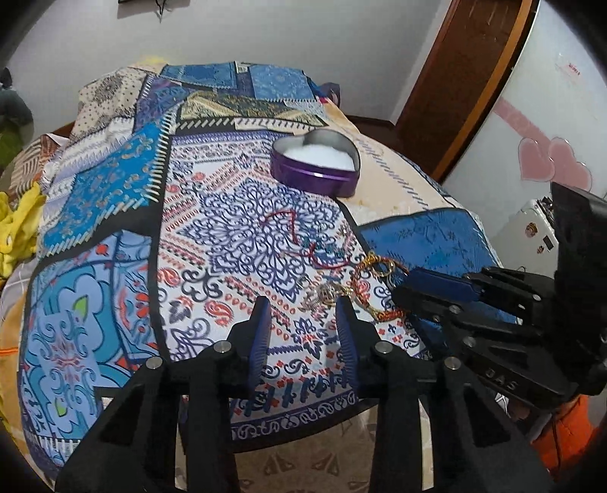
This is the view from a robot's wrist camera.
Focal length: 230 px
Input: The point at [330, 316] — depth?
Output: About 15.3 cm
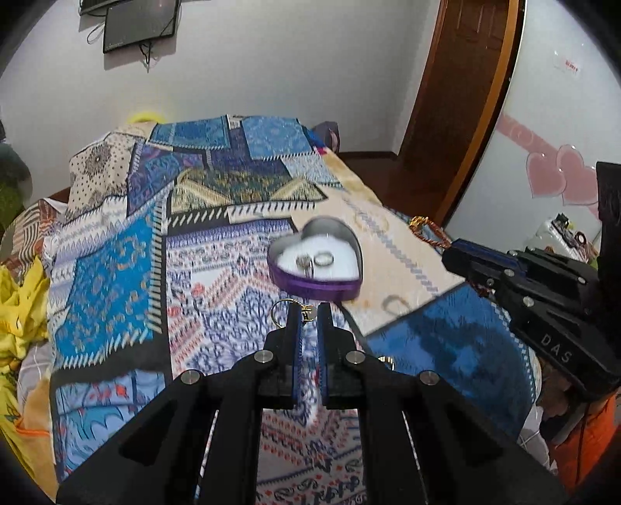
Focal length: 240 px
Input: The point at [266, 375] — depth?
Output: About 7.2 cm
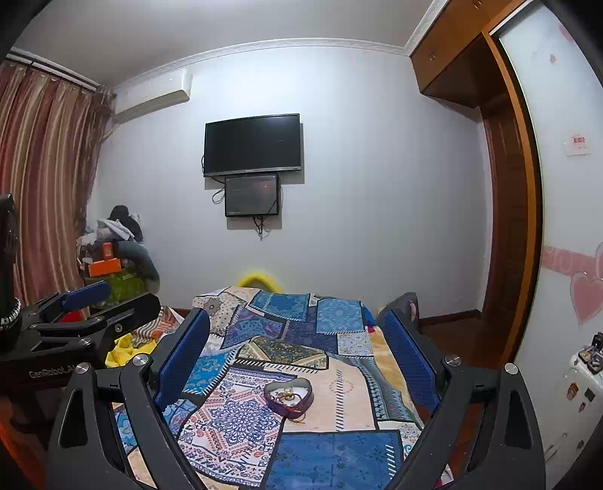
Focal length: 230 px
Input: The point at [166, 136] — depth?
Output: About 161.5 cm
